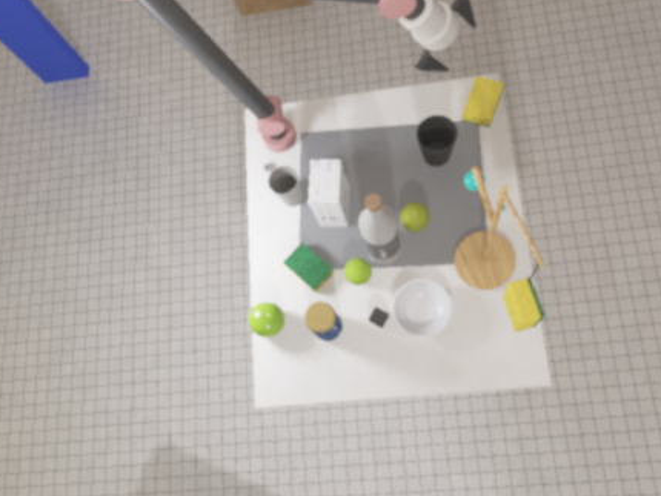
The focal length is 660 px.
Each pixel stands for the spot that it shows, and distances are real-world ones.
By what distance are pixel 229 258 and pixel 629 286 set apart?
137.2 centimetres

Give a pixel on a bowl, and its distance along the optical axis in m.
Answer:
(421, 307), 1.440 m

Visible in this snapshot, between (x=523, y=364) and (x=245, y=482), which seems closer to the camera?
(x=523, y=364)

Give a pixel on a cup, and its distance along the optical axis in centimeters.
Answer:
[285,183], 154.2 centimeters

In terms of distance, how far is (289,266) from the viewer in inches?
58.56

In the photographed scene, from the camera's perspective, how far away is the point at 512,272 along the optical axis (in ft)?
4.670

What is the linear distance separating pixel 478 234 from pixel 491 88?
353 mm

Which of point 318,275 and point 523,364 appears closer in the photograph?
point 523,364

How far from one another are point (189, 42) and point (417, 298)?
2.325 feet

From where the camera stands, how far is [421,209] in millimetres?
1449

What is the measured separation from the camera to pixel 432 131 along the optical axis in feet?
4.932

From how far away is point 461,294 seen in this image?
56.70 inches

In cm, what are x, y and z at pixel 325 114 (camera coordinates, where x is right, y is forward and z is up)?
(-1.3, 162.0, 33.0)

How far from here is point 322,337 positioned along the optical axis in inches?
54.88

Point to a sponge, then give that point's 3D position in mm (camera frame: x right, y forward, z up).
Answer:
(308, 267), at (-50, 1480, -45)

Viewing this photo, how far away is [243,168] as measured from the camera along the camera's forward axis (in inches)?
98.43

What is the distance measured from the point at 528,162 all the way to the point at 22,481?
2101 millimetres

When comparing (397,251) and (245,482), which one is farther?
(245,482)

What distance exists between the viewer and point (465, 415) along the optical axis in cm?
212.0

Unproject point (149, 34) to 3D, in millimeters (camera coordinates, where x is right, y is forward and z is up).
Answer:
(-756, 2749, 896)
